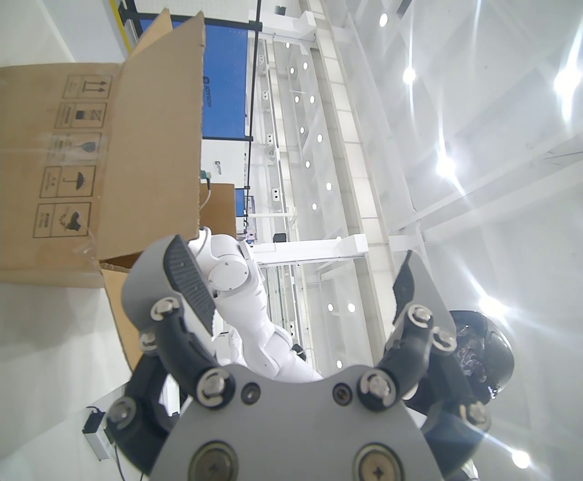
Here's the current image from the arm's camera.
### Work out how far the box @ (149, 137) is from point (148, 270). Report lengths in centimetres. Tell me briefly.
The distance is about 16cm.

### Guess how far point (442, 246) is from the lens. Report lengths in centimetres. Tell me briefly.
Roughly 413cm from the viewpoint.

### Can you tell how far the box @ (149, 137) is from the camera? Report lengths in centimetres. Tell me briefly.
It's 18cm away.

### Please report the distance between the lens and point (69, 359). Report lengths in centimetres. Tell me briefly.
About 33cm from the camera.

